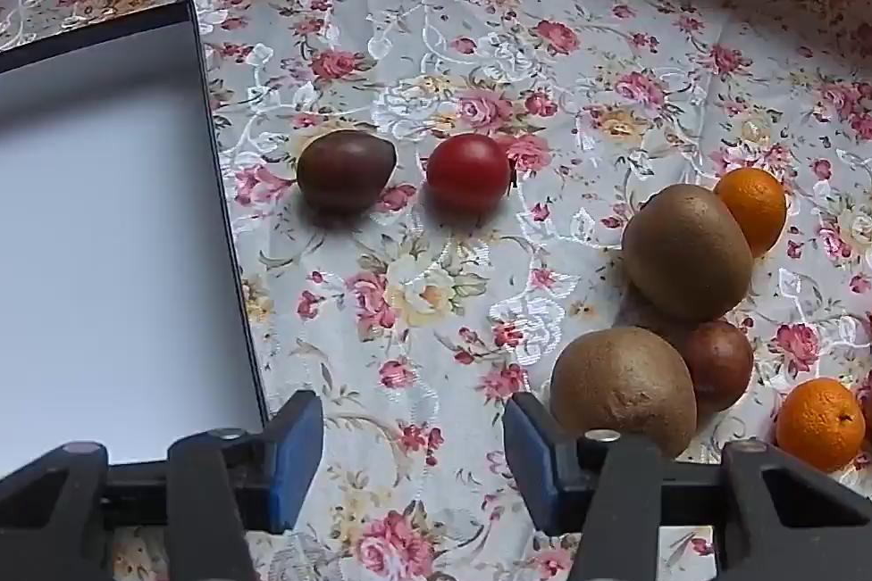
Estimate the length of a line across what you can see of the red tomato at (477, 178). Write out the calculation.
Physical span ≈ 3.6 cm
Edge pixels: (426, 178), (511, 178)
Span in pixels = 511 - 426 = 85 px
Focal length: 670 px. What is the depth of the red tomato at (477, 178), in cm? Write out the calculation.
Distance = focal length · physical span / span in pixels = 670 · 3.6 / 85 = 28.4 cm
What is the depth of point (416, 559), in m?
0.22
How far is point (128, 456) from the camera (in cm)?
22.7
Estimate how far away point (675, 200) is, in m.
0.25
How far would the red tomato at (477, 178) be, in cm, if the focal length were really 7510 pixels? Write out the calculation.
Distance = focal length · physical span / span in pixels = 7510 · 3.6 / 85 = 318.1 cm
